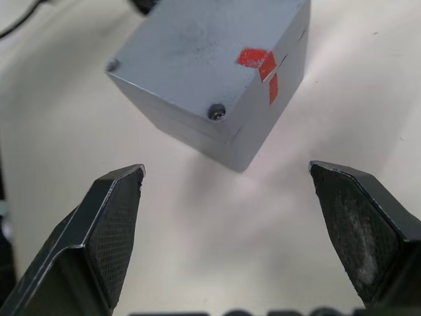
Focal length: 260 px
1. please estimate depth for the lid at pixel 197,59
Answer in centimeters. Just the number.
11.6
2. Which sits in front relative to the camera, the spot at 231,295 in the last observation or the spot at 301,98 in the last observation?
spot at 231,295 in the last observation
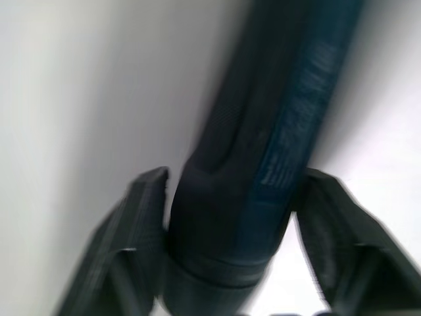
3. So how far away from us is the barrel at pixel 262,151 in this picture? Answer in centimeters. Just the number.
6.8
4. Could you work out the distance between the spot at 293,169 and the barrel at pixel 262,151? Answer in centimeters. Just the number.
1.1
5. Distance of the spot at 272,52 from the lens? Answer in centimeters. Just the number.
6.8
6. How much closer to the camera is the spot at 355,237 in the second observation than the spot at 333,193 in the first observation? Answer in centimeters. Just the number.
2.4
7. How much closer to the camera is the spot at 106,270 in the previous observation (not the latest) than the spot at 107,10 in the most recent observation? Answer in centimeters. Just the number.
2.7
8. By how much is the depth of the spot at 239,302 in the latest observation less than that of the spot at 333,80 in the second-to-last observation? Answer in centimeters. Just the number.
6.9
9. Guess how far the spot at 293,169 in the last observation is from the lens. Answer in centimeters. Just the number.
7.2
